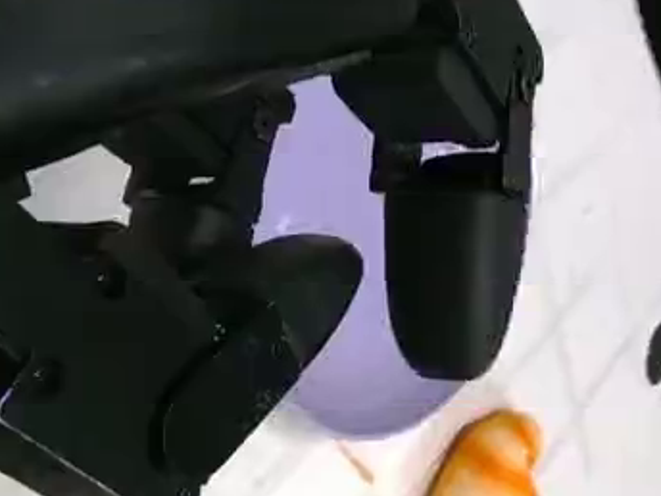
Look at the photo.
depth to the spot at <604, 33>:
49.9 cm
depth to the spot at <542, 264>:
47.7 cm
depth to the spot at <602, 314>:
53.8 cm
